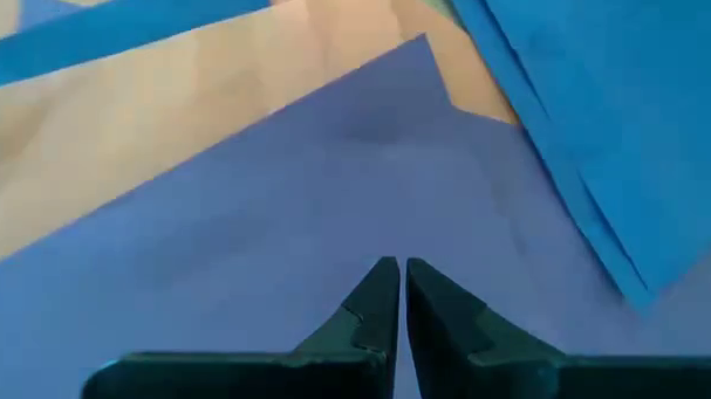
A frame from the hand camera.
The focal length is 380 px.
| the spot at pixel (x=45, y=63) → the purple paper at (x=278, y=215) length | 8.8 cm |
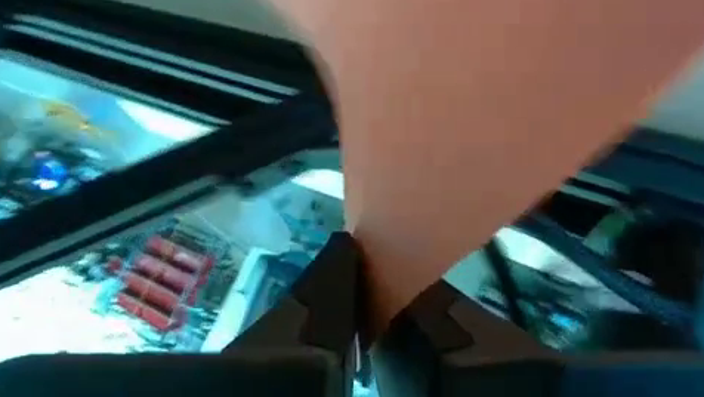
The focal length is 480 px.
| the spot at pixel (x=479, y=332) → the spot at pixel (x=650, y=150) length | 13.0 cm |
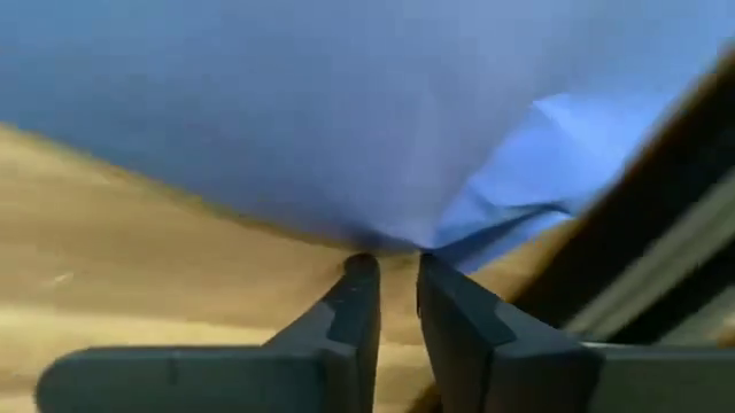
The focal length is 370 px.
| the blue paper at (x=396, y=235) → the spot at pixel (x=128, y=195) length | 6.9 cm |
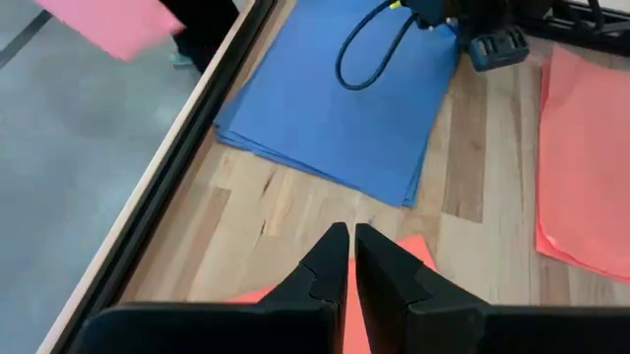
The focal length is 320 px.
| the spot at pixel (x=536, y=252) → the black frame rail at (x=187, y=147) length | 38.4 cm |
